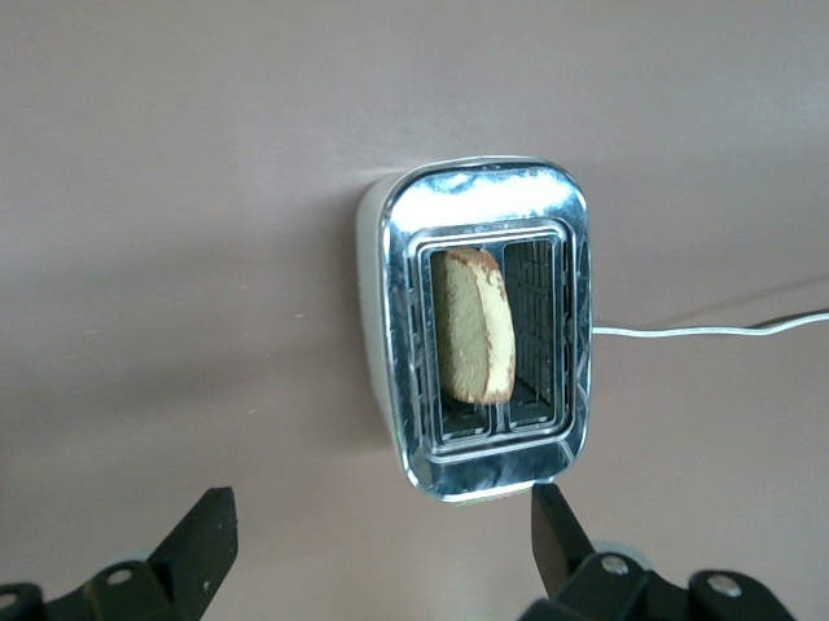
Counting only the direction the gripper points, the bread is ahead of the jaw tips by 16.2 cm.
In the camera picture, the jaws need to travel toward the bread by going up.
Seen from the wrist camera, the bread is offset from the fingertips by 4.8 cm to the right.
